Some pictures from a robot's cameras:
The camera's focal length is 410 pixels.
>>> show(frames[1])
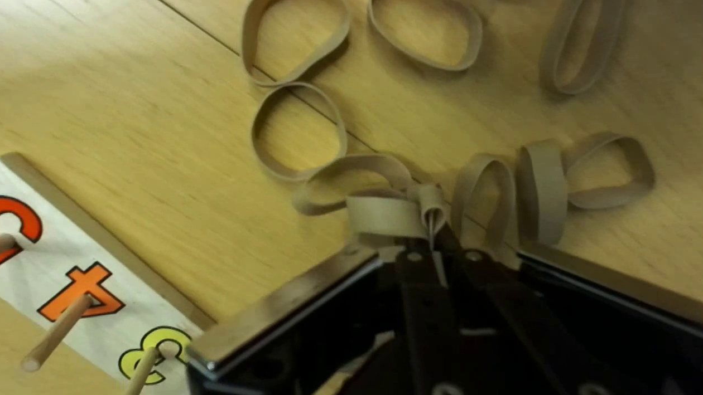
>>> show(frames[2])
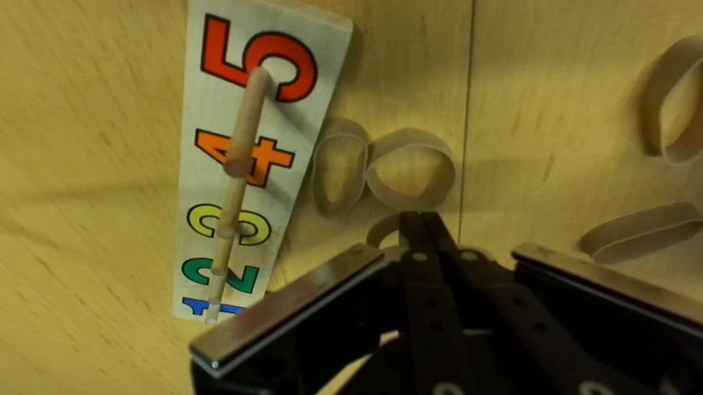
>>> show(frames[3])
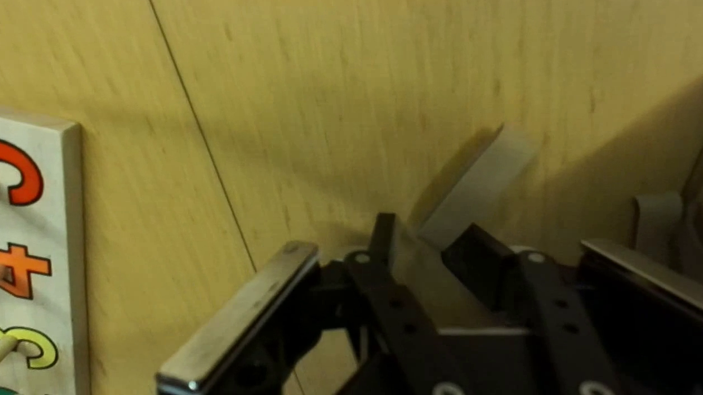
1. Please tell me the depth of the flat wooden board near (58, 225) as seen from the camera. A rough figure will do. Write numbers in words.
sixteen centimetres
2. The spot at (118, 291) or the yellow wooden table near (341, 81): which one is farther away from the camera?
the spot at (118, 291)
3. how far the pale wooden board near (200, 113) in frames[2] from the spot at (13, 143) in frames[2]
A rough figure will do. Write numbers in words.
ten centimetres
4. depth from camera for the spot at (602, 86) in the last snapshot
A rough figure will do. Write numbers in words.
fourteen centimetres
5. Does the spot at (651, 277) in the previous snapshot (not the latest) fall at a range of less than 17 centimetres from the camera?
no
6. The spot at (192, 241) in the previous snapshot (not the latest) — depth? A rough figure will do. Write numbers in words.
twenty-one centimetres
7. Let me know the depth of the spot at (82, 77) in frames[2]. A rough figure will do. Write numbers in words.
sixteen centimetres
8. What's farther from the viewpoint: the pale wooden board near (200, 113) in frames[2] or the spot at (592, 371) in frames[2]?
the pale wooden board near (200, 113) in frames[2]
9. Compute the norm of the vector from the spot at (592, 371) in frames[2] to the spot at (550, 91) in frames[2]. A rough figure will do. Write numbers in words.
twelve centimetres
